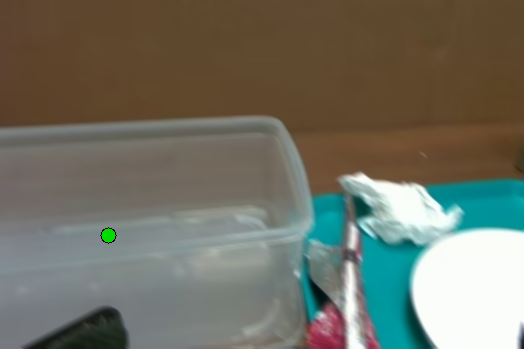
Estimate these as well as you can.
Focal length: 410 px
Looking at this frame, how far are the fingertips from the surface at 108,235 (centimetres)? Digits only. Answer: 34.6
